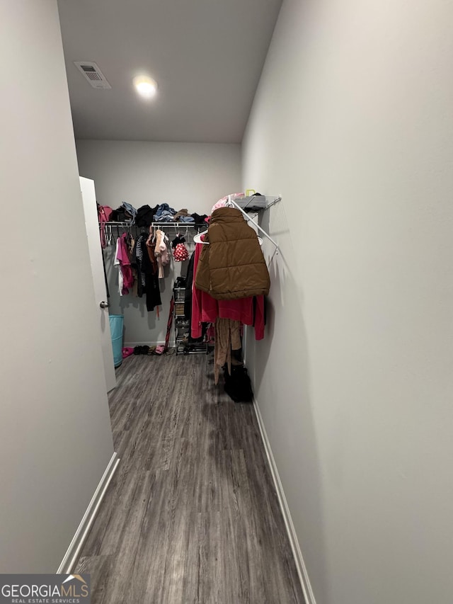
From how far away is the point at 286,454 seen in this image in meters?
1.38

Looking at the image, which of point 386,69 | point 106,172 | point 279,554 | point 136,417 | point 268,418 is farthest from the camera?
point 106,172

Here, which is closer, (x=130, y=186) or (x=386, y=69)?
(x=386, y=69)

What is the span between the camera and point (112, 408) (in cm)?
238

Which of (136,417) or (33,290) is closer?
(33,290)

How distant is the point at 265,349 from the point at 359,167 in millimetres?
1408

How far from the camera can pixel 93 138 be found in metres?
3.25

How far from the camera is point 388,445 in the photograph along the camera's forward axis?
22.8 inches

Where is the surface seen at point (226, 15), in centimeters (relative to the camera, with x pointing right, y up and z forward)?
(0, 178, 149)

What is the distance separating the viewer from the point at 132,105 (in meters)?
2.45

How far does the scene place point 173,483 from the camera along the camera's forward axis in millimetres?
1585

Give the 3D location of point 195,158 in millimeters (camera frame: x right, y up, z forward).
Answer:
(-443, 2055, 3447)

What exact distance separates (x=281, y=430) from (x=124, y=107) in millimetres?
3301

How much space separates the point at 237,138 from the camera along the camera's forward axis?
3.25 meters

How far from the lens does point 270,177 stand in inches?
65.6

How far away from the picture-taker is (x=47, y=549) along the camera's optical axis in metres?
1.02

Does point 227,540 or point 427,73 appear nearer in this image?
point 427,73

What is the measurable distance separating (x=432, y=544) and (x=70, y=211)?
177cm

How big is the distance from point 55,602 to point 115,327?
2.59m

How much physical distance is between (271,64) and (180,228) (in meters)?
2.22

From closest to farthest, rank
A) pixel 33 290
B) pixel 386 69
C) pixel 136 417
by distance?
pixel 386 69
pixel 33 290
pixel 136 417

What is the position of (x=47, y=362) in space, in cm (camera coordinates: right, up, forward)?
(-80, -27, 107)

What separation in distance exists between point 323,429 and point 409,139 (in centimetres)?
92
